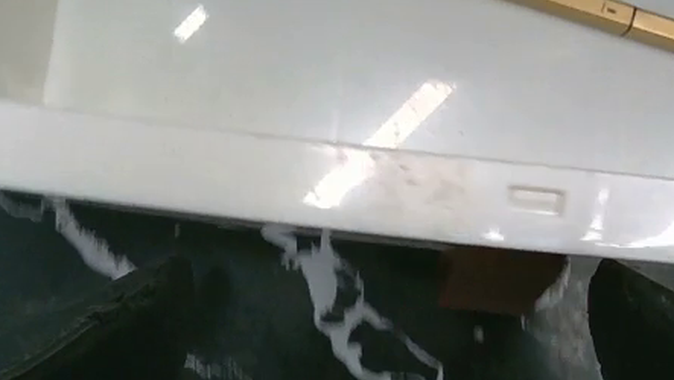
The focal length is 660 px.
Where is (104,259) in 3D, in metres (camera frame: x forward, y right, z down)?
(0.182, -0.061, 0.018)

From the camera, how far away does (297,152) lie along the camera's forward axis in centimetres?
9.9

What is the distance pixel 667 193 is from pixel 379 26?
9.5 centimetres

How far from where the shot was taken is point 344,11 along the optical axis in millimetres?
171

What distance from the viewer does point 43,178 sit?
0.101m

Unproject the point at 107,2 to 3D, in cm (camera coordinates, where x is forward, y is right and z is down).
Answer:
(18.4, -6.1, -5.1)

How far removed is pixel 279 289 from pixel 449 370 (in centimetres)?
5.0

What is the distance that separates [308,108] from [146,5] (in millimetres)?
50

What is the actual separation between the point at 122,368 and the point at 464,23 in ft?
0.376

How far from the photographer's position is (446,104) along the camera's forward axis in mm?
169

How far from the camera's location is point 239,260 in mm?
180

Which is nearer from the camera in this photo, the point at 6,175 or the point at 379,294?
the point at 6,175

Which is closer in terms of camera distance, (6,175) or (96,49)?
(6,175)

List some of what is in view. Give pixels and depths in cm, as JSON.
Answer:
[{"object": "open bottom drawer", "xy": [408, 192], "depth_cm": 9.8}]

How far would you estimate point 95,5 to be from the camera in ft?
0.606

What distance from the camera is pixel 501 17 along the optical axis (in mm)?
168

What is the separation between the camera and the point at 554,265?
17.0 cm
